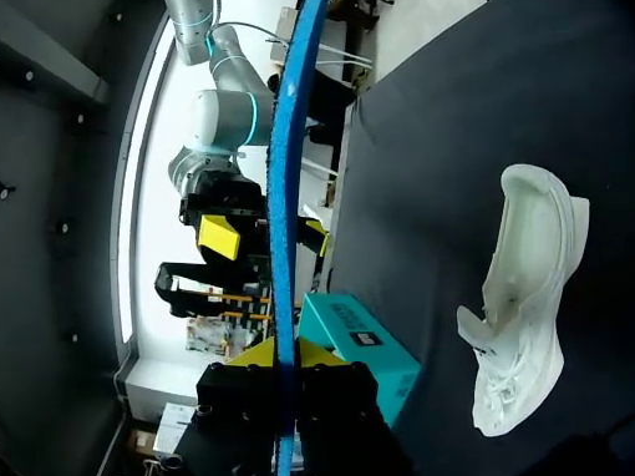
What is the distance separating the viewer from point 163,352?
3002 mm

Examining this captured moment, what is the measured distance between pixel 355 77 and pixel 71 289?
181.00 inches

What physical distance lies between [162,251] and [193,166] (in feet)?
9.959

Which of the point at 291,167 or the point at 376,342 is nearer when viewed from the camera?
the point at 291,167

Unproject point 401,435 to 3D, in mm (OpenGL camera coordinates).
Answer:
(173, -373, -381)

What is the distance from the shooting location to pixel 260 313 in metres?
2.739

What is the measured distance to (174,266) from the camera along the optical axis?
7.050ft

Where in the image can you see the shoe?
(527,307)

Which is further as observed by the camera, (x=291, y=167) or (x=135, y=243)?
(x=135, y=243)

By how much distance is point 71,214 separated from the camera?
2.093 metres

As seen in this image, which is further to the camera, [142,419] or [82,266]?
[142,419]

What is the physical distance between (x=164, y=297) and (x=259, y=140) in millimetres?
2165

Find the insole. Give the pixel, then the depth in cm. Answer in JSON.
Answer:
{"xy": [284, 218], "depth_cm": 7.4}

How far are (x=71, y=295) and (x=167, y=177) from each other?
2.036 metres

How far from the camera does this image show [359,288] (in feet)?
2.322

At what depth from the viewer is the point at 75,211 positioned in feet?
6.966

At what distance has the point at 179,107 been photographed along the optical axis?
2616 mm

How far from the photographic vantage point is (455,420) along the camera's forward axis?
28.6cm

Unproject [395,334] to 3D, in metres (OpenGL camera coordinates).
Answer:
(0.165, -0.198, -0.505)
